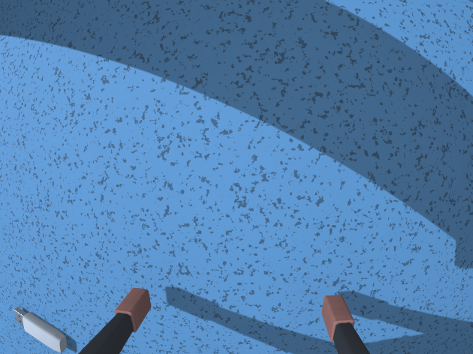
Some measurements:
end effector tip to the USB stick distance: 14.3 cm.
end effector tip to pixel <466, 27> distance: 18.0 cm.
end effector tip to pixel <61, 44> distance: 16.0 cm.
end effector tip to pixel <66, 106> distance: 12.8 cm.
